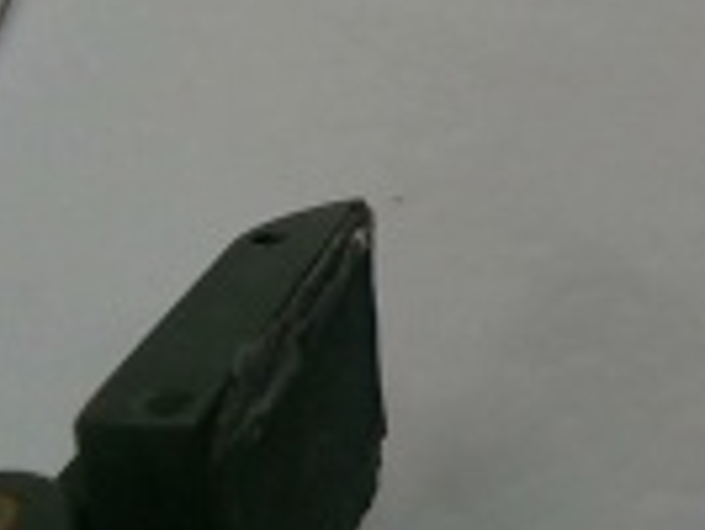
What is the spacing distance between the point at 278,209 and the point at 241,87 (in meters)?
0.018

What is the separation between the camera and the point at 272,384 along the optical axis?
75mm

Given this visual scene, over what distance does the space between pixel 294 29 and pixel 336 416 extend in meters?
0.070

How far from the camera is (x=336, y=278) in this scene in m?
0.087

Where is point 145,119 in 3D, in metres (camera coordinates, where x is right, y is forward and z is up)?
(-0.023, 0.143, 0.017)

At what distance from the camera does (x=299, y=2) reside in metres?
0.145

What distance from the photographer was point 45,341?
0.133m

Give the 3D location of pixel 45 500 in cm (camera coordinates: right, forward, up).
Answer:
(-1.6, 7.1, -1.3)

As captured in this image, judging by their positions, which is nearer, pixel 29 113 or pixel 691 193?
pixel 691 193

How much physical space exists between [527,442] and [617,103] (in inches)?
1.59

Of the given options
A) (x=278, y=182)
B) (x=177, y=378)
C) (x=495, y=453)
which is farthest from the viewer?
(x=278, y=182)

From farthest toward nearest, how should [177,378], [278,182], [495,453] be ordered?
[278,182], [495,453], [177,378]

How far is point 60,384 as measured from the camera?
130mm

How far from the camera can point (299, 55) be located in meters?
0.141

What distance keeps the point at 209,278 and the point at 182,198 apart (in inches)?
2.08

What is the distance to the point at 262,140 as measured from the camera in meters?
0.138

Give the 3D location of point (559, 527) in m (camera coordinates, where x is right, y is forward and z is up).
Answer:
(0.020, 0.110, -0.025)

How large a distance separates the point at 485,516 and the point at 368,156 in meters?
0.043

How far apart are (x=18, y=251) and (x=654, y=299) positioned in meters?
0.070

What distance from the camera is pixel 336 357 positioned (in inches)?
3.38

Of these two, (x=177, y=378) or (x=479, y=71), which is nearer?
(x=177, y=378)

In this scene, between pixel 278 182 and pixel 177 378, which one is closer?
pixel 177 378

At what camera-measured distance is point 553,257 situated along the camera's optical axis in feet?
0.399
